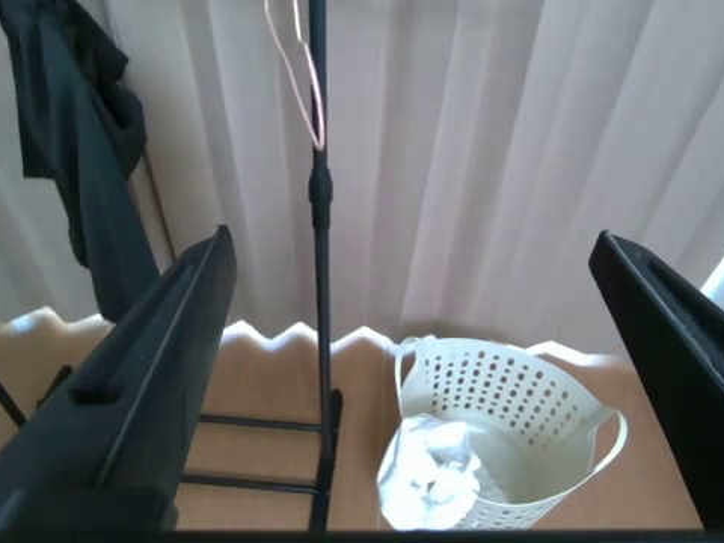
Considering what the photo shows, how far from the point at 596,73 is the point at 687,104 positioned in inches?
8.59

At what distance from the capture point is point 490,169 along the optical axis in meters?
1.106

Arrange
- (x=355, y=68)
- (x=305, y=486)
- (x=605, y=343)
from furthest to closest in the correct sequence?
1. (x=605, y=343)
2. (x=305, y=486)
3. (x=355, y=68)

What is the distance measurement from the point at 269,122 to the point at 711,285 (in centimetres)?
119.6

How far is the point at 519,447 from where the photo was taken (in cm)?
122.2

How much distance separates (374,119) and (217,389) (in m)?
0.871

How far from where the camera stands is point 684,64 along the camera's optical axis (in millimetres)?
910

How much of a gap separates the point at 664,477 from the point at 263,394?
111.1 cm

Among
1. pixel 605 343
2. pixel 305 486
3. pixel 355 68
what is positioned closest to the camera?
pixel 355 68

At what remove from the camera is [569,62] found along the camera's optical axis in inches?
36.11

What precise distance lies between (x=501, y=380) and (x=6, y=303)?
139.3 cm

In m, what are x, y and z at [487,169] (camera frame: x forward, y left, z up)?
(1.107, -0.290, 0.234)

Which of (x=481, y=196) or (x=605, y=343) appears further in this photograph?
(x=605, y=343)

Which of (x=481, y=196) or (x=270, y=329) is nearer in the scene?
(x=481, y=196)

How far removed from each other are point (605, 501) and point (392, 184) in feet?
3.140

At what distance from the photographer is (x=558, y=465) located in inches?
41.47

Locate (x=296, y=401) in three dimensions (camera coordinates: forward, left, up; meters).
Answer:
(1.371, 0.184, -0.368)

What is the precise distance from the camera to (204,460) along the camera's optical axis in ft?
4.052

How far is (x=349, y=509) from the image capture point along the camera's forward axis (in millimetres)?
1159

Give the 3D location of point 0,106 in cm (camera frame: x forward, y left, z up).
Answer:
(99.1, 73.0, 33.5)

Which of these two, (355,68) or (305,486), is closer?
(355,68)

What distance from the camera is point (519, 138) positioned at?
1.033 meters

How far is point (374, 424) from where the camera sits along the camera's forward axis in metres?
1.331
